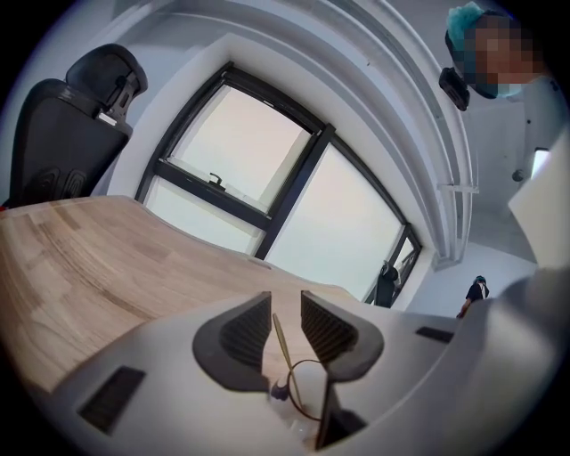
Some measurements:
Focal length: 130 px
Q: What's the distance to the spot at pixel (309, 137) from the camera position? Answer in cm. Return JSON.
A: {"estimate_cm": 89.8}
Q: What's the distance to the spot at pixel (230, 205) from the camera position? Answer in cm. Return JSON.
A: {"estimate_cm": 80.0}
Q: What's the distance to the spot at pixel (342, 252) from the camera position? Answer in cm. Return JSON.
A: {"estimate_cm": 122.7}
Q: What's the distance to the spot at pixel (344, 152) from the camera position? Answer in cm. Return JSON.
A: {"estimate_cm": 100.2}
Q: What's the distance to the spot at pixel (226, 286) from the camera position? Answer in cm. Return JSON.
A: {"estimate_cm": 31.3}
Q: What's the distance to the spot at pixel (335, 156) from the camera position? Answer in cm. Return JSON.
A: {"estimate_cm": 100.6}
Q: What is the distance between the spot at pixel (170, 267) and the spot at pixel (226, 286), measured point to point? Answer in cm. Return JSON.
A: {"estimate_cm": 14.4}
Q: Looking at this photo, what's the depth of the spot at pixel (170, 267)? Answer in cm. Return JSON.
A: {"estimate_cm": 24.7}
